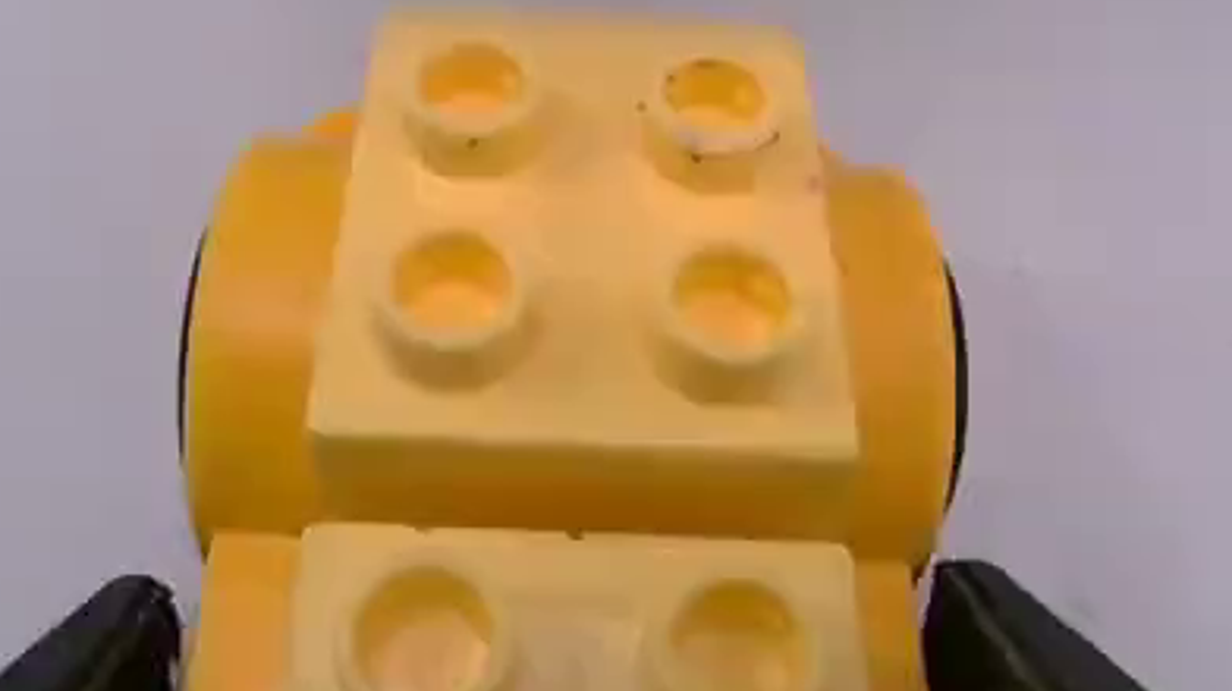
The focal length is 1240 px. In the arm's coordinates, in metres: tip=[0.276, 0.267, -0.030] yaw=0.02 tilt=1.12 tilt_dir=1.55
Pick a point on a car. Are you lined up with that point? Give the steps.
Car: at (589, 397)
Spot straight below the gripper: (565, 642)
Error right in the picture ≈ -0.001 m
Error up in the picture ≈ 0.004 m
Picture right, in the arm's axes = (cos(yaw), sin(yaw)) = (cos(0.02), sin(0.02)) = (1.000, 0.020)
Picture up, in the arm's axes = (-sin(yaw), cos(yaw)) = (-0.020, 1.000)
Move = error right × picture right + error up × picture up = -0.001 × (1.000, 0.020) + 0.004 × (-0.020, 1.000) = (-0.001, 0.004) m
New position = tip + move = (0.276, 0.267) + (-0.001, 0.004) = (0.275, 0.271) m
Distance to move = √((-0.001)² + 0.004²) = 0.004 m
Lined up (within 0.02 m)? 0.004 < 0.02, so yes
